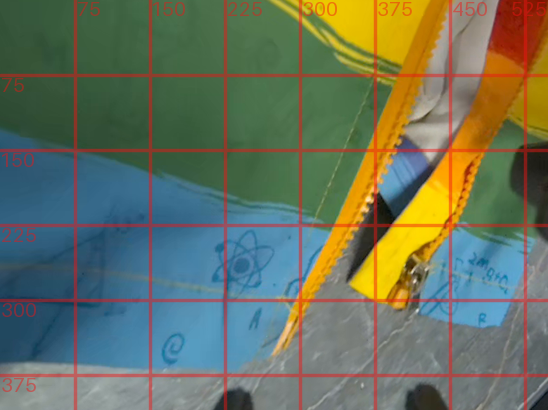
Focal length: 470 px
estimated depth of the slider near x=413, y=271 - 19.2 centimeters
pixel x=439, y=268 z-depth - 20.9 centimeters
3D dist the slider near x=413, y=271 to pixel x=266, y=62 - 10.9 centimeters
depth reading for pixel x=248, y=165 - 13.3 centimeters
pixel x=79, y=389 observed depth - 13.3 centimeters
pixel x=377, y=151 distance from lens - 15.5 centimeters
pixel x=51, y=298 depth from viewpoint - 11.2 centimeters
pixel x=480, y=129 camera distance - 17.5 centimeters
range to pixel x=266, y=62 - 12.4 centimeters
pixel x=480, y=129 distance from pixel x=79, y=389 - 15.3 centimeters
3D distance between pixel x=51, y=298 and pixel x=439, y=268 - 15.6 centimeters
